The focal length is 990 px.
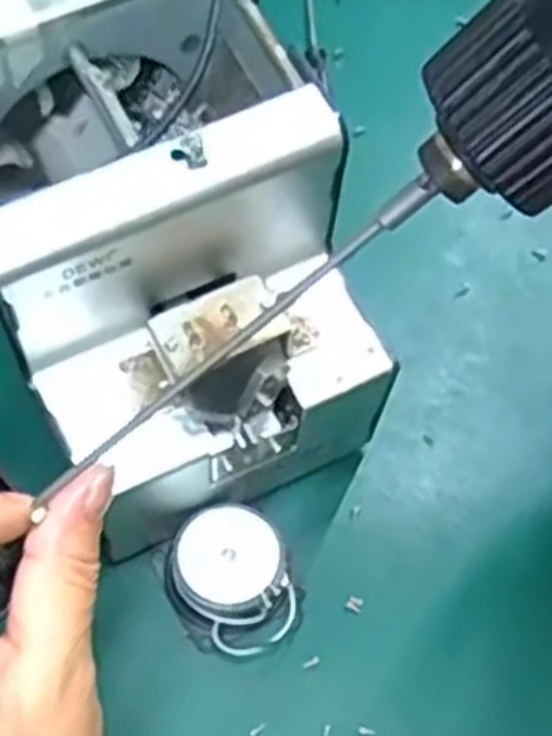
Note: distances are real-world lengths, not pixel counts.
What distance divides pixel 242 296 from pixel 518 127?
0.190 m

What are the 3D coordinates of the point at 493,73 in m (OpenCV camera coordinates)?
(0.034, -0.046, 0.167)

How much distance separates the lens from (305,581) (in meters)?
0.407

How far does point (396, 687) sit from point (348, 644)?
1.02 inches

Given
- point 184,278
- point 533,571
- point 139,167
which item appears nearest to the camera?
point 139,167

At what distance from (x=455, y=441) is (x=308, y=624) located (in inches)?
4.22

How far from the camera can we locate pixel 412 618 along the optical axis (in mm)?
408

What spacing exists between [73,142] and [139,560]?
0.165 meters

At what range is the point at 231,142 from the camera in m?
0.326

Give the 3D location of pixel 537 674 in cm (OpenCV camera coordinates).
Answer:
(10.8, 12.6, 40.0)

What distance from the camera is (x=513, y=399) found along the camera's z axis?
0.452 metres

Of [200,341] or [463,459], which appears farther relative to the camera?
[463,459]

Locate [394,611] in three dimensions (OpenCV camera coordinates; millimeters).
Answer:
(50, 102, 408)

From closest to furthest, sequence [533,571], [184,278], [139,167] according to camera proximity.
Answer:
[139,167] < [184,278] < [533,571]

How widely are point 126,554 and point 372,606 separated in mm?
105

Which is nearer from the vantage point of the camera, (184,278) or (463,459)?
(184,278)

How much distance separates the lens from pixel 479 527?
42.8 cm

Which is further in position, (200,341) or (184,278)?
(184,278)

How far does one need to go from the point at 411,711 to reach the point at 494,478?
0.110m

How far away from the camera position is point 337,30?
0.542 meters

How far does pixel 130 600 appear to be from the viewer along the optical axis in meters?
0.396

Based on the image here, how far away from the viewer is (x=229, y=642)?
386 millimetres

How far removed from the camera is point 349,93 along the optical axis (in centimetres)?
52.4
